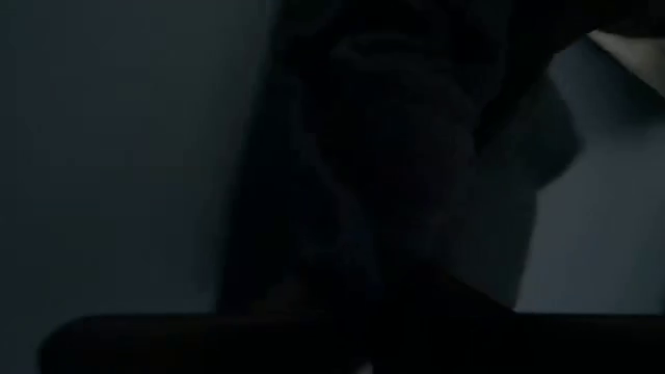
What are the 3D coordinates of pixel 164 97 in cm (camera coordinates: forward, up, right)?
(14.1, 3.9, -7.2)

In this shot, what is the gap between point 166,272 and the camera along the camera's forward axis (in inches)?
5.45

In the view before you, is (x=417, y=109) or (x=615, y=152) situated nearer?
(x=417, y=109)

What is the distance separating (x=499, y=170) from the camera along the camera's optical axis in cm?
21.0

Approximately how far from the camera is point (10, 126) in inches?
4.68

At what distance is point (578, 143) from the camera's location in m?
0.253

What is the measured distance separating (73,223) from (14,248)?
0.019m

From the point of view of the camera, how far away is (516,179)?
21.9 centimetres

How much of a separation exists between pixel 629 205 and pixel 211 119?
0.346m

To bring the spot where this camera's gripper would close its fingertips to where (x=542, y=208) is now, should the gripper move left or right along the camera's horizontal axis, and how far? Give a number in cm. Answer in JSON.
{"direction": "right", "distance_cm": 13.6}

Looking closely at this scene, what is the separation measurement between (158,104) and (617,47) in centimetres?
31.9

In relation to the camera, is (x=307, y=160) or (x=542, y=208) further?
(x=542, y=208)

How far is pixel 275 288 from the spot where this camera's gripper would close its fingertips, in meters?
0.055

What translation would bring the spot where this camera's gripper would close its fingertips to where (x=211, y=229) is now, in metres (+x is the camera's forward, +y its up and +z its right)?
(0.037, 0.002, -0.064)

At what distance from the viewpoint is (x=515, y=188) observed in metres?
0.218

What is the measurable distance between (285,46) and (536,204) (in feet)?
0.635

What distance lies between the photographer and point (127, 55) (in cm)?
13.5

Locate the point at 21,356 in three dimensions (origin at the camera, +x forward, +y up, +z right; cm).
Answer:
(11.8, -5.9, -11.1)

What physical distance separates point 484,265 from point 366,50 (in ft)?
0.473

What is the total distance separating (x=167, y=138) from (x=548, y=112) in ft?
0.786

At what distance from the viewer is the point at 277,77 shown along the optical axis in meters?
0.159

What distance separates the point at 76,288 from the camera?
0.125 meters

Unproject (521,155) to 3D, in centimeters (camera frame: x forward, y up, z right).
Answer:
(22.0, 2.3, 12.2)

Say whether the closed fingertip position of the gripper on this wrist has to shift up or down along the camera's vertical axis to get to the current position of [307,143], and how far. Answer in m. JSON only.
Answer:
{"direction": "up", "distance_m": 0.040}
